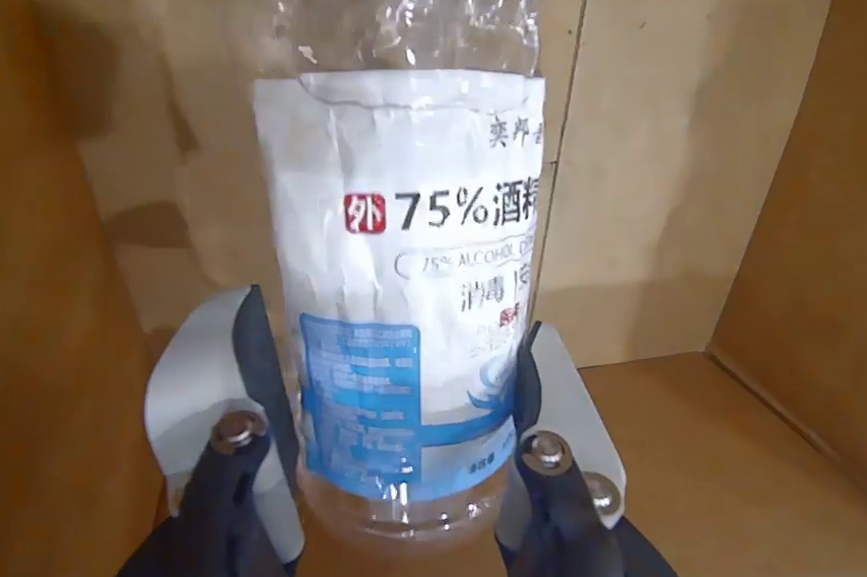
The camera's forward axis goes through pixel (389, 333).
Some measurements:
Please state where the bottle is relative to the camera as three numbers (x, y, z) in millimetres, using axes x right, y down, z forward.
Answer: [-2, -51, 74]
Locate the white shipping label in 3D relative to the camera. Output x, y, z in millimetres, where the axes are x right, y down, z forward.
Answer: [0, -25, 83]
